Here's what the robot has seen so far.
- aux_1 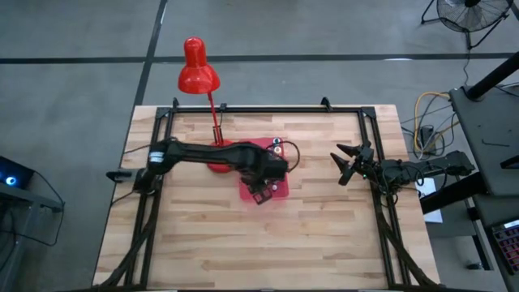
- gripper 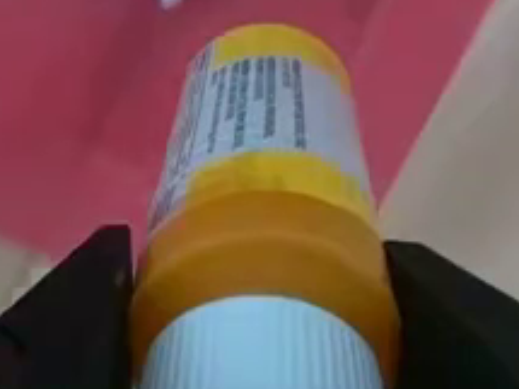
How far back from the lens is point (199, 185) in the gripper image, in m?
About 0.102 m.
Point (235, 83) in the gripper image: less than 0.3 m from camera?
Yes.
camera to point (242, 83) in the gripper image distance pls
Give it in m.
About 0.125 m.
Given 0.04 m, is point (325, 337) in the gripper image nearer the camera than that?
No.
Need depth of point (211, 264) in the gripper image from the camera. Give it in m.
About 0.090 m.
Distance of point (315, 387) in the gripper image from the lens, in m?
About 0.078 m.
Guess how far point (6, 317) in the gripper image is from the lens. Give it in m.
About 0.075 m.
